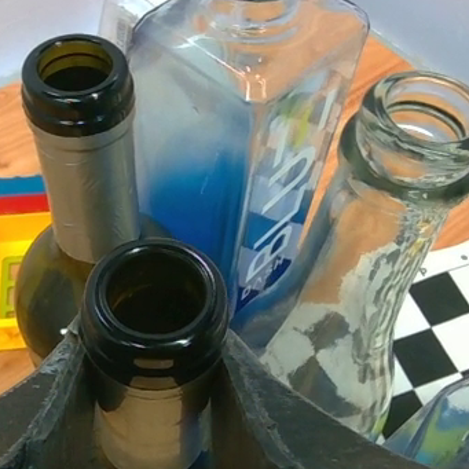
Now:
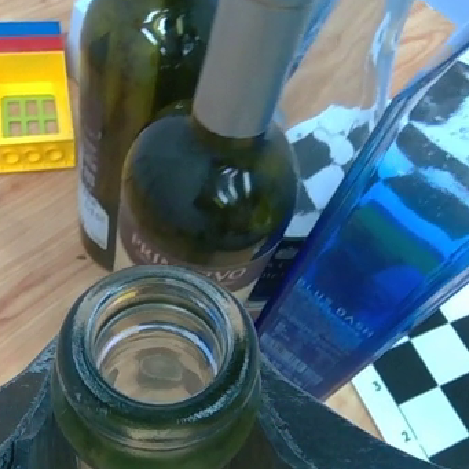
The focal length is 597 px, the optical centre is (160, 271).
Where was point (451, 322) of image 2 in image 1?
out of view
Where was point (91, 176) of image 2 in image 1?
hidden
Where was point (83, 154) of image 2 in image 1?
hidden
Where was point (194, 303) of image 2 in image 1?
moved
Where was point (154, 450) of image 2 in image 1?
moved
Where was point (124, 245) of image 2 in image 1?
out of view
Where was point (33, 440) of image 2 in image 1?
on the gripper
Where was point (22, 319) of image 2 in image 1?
out of view
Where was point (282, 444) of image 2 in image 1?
on the gripper
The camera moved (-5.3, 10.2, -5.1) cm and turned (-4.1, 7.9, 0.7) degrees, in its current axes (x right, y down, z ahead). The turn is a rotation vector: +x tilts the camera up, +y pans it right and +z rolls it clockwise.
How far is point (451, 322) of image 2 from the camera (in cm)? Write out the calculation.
Same point in image 1: out of view, so can't triangulate
Depth ≈ 43.6 cm
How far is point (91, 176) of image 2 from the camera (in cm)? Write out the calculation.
Same point in image 1: hidden, so can't triangulate
Depth ≈ 34.1 cm
